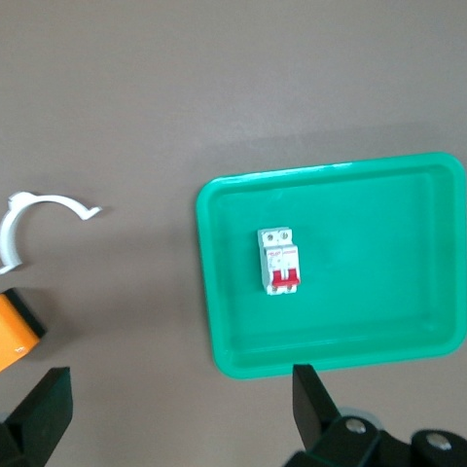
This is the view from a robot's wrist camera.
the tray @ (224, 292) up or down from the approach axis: down
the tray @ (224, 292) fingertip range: 13.1 inches
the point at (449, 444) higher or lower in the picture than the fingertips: lower
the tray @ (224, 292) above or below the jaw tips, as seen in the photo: above
